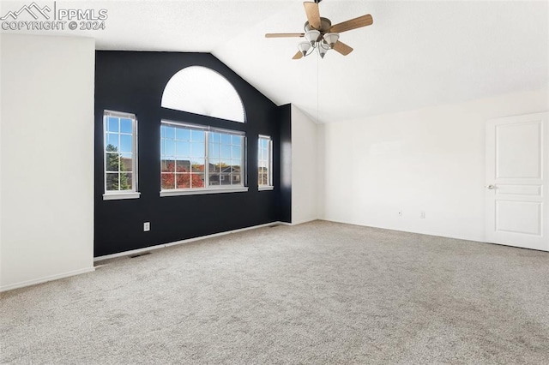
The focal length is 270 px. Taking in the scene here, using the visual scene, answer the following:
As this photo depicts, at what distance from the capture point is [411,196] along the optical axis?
504cm

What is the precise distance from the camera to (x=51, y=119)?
9.04ft

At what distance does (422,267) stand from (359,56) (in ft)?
9.85

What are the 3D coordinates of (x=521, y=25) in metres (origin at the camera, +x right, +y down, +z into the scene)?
(2.71, -1.73, 2.93)

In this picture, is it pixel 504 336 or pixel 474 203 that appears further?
pixel 474 203

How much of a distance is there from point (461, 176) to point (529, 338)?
3.29 meters

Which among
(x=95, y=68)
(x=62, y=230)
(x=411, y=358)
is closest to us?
(x=411, y=358)

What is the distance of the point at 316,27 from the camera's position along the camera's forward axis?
2727 millimetres

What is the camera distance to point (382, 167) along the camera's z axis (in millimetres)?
5406

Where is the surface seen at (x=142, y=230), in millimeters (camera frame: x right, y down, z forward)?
(-1884, 681, 3824)

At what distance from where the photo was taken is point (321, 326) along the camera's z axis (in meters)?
1.92

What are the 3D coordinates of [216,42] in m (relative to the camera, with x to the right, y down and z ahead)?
(-0.89, -2.16, 4.11)

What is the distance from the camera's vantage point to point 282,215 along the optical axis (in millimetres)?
5875

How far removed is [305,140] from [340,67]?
6.81 feet

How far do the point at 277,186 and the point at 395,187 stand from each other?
7.85ft

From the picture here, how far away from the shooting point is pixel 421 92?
14.6 ft

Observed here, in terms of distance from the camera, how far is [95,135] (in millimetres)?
3344

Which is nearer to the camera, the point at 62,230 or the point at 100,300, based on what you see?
the point at 100,300

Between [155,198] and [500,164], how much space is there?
5250 millimetres

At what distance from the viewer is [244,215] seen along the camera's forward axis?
5211 millimetres

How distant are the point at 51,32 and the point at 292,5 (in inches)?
104

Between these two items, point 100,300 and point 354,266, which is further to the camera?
point 354,266

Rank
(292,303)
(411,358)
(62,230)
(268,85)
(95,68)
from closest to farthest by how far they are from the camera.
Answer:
(411,358)
(292,303)
(62,230)
(95,68)
(268,85)
